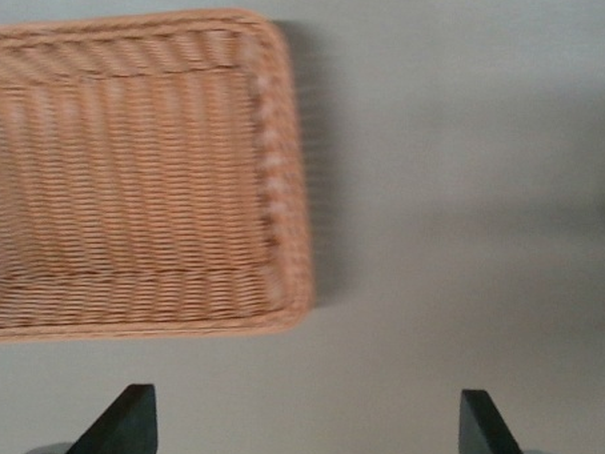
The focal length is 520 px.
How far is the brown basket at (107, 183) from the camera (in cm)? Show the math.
Actual size ~ 24.7 cm
Opposite edges: (101, 19), (112, 336)
Size in the image = sqrt((112 - 101)**2 + (336 - 19)**2) = 317 px
Depth = focal length * actual size / size in the image = 520 * 24.7 / 317 = 40.5 cm
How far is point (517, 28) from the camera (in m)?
0.404
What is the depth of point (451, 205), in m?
0.446
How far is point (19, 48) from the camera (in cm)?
37.0
